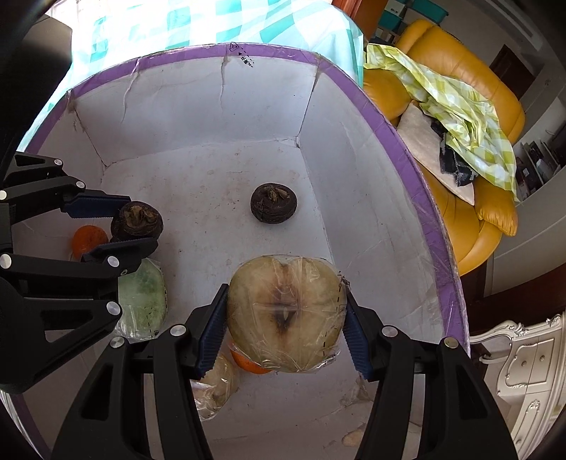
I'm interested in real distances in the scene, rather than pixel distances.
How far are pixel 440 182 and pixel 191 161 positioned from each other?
2.598 feet

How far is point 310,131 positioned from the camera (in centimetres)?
20.4

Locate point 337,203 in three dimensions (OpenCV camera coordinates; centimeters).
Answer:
(4.6, -2.7, 18.4)

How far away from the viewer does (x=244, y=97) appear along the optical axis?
17.9cm

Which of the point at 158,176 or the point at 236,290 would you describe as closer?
the point at 236,290

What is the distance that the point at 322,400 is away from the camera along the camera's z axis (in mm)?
144

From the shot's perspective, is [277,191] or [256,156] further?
[256,156]

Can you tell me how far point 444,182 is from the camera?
60.9cm

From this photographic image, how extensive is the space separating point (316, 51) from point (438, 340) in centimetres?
28.0

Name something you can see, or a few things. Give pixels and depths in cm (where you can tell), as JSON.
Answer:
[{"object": "yellow sofa", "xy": [472, 66]}, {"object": "box floor", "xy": [273, 202], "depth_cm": 18.2}, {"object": "plastic-wrapped half apple", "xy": [286, 314], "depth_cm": 9.7}]

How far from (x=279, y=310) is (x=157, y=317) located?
90 mm

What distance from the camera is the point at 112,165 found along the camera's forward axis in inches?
7.24

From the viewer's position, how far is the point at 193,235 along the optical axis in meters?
0.179

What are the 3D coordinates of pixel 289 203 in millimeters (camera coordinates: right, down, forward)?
(4, -26, 185)

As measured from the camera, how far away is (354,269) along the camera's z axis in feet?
0.557

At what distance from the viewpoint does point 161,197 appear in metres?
0.185

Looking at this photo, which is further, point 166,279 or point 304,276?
point 166,279

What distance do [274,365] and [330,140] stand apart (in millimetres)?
173
